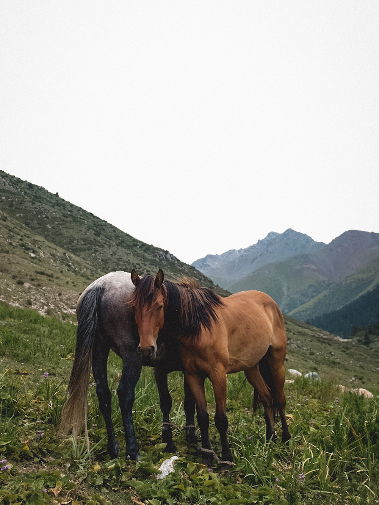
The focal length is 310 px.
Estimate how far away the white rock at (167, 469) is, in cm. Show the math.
Edges: (157, 474), (178, 458)
Actual size: about 30.1 cm
Size in pixels = sqrt((178 - 157)^2 + (474 - 458)^2) = 26 px
Depth = focal length * actual size / size in pixels = 310 * 30.1 / 26 = 358.9 cm
